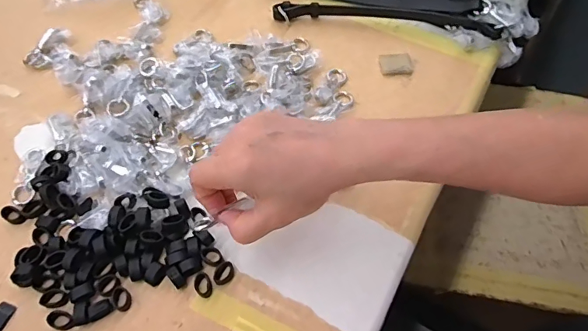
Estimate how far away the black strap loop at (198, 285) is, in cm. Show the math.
Endpoints: (203, 272), (203, 298)
Actual size: about 2.2 cm
Size in pixels = 298 - 272 = 26 px
Focal length: about 440 px
Depth = focal length * actual size / size in pixels = 440 * 2.2 / 26 = 37.2 cm
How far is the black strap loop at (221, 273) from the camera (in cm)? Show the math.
Endpoints: (224, 261), (224, 284)
Actual size: about 2.0 cm
Size in pixels = 284 - 261 = 23 px
Depth = focal length * actual size / size in pixels = 440 * 2.0 / 23 = 38.3 cm
